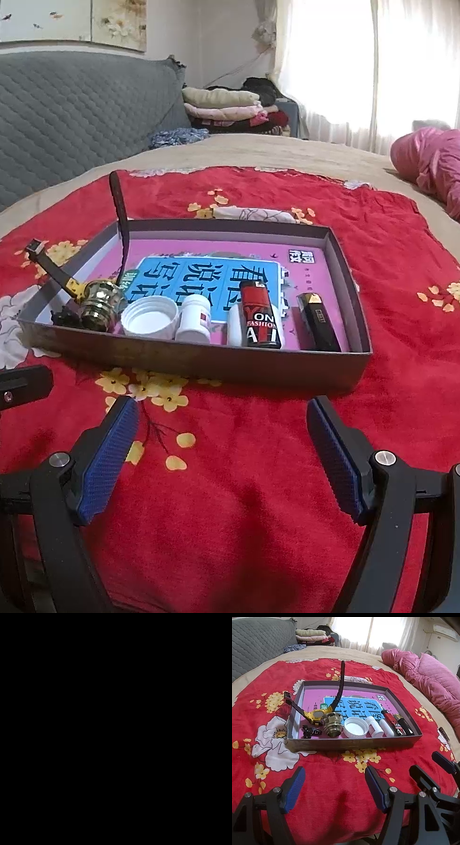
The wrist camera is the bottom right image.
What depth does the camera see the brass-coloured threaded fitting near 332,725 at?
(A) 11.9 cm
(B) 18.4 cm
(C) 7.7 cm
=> B
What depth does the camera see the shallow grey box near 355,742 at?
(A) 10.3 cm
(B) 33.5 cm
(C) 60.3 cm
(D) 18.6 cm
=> D
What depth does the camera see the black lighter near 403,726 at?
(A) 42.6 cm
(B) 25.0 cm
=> B
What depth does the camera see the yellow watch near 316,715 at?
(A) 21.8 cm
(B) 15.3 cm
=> A
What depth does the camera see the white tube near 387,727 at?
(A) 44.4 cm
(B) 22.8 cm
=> B
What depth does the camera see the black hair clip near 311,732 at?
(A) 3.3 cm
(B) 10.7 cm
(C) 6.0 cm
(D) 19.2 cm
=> D
